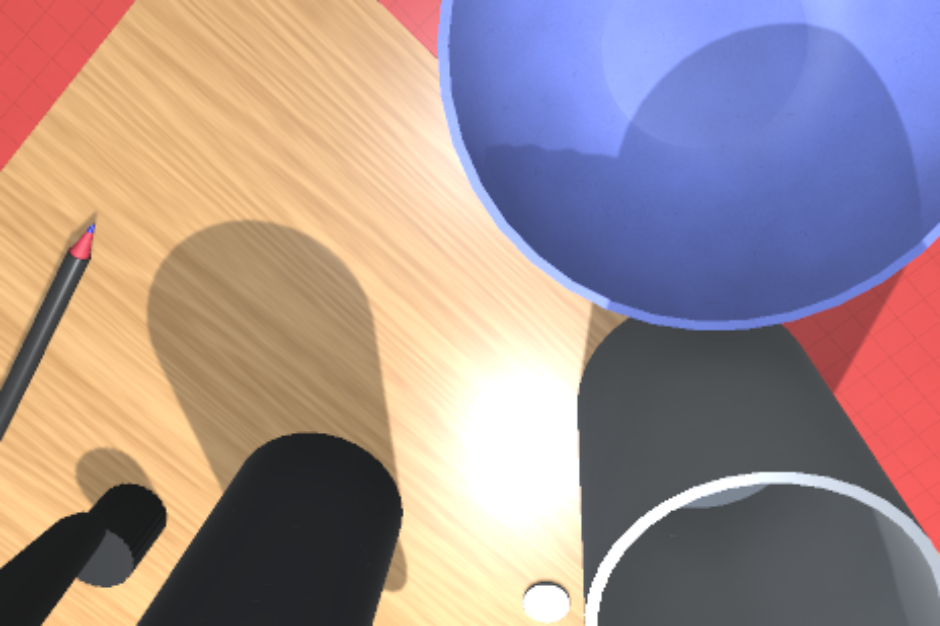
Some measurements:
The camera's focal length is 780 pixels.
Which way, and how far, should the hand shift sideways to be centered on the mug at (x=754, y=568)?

7.6 centimeters to the right or so.

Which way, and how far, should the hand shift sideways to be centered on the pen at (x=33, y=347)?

18.2 centimeters to the left or so.

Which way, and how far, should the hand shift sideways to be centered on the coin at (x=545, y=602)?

0.7 centimeters to the right or so.

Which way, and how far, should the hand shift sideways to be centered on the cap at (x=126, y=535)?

15.0 centimeters to the left or so.

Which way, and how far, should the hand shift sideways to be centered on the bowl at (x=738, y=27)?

6.6 centimeters to the right or so.

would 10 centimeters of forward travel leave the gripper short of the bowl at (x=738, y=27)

yes

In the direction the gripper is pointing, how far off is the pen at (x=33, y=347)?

Still 18.0 centimeters.

